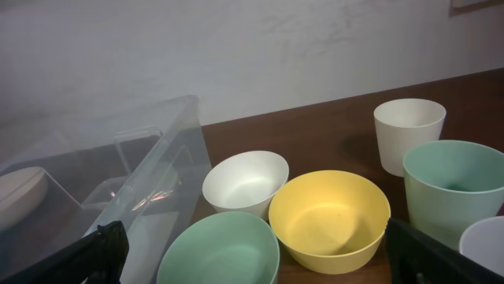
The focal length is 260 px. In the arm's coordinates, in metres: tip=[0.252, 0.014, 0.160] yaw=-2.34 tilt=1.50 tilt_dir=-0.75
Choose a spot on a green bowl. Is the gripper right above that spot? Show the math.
Green bowl: pixel (224, 252)
Spot straight below the gripper: below the image
Offset right in the image ≈ -0.074 m
Offset up in the image ≈ 0.131 m
Image right, in the arm's axes = (cos(yaw), sin(yaw)) = (cos(-2.34), sin(-2.34)) = (-0.696, -0.718)
Image up, in the arm's axes = (-sin(yaw), cos(yaw)) = (0.718, -0.696)
Move = offset right * image right + offset up * image up = -0.074 * (-0.696, -0.718) + 0.131 * (0.718, -0.696) = (0.146, -0.038) m
Target = tip + move = (0.252, 0.014) + (0.146, -0.038) = (0.398, -0.024) m
Distance to move = sqrt(0.146^2 + (-0.038)^2) = 0.151 m
Lined up (within 0.02 m)? 0.151 >= 0.02, so no
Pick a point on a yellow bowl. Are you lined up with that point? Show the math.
Yellow bowl: pixel (329, 209)
Spot straight below the gripper: below the image
Offset right in the image ≈ 0.058 m
Offset up in the image ≈ 0.172 m
Image right, in the arm's axes = (cos(yaw), sin(yaw)) = (cos(-2.34), sin(-2.34)) = (-0.696, -0.718)
Image up, in the arm's axes = (-sin(yaw), cos(yaw)) = (0.718, -0.696)
Move = offset right * image right + offset up * image up = 0.058 * (-0.696, -0.718) + 0.172 * (0.718, -0.696) = (0.083, -0.161) m
Target = tip + move = (0.252, 0.014) + (0.083, -0.161) = (0.335, -0.147) m
Distance to move = sqrt(0.083^2 + (-0.161)^2) = 0.181 m
Lined up (within 0.02 m)? 0.181 >= 0.02, so no
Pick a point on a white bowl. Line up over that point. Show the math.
White bowl: pixel (244, 181)
Spot straight below the gripper: below the image
Offset right in the image ≈ -0.053 m
Offset up in the image ≈ 0.256 m
Image right, in the arm's axes = (cos(yaw), sin(yaw)) = (cos(-2.34), sin(-2.34)) = (-0.696, -0.718)
Image up, in the arm's axes = (-sin(yaw), cos(yaw)) = (0.718, -0.696)
Move = offset right * image right + offset up * image up = -0.053 * (-0.696, -0.718) + 0.256 * (0.718, -0.696) = (0.221, -0.140) m
Target = tip + move = (0.252, 0.014) + (0.221, -0.140) = (0.473, -0.126) m
Distance to move = sqrt(0.221^2 + (-0.140)^2) = 0.262 m
Lined up before the move (within 0.02 m)? 0.262 >= 0.02, so no
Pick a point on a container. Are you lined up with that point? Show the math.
Container: pixel (453, 169)
Spot straight below the gripper: below the image
Offset right in the image ≈ 0.181 m
Offset up in the image ≈ 0.146 m
Image right, in the arm's axes = (cos(yaw), sin(yaw)) = (cos(-2.34), sin(-2.34)) = (-0.696, -0.718)
Image up, in the arm's axes = (-sin(yaw), cos(yaw)) = (0.718, -0.696)
Move = offset right * image right + offset up * image up = 0.181 * (-0.696, -0.718) + 0.146 * (0.718, -0.696) = (-0.021, -0.232) m
Target = tip + move = (0.252, 0.014) + (-0.021, -0.232) = (0.231, -0.218) m
Distance to move = sqrt((-0.021)^2 + (-0.232)^2) = 0.233 m
Lined up (within 0.02 m)? 0.233 >= 0.02, so no
